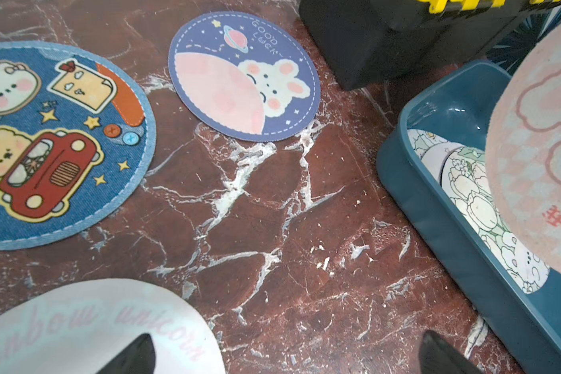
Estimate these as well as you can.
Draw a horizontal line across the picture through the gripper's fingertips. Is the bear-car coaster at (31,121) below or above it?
Above
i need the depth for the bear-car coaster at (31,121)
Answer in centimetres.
22.2 cm
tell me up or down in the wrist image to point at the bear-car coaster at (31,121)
Up
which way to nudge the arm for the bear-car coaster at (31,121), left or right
Left
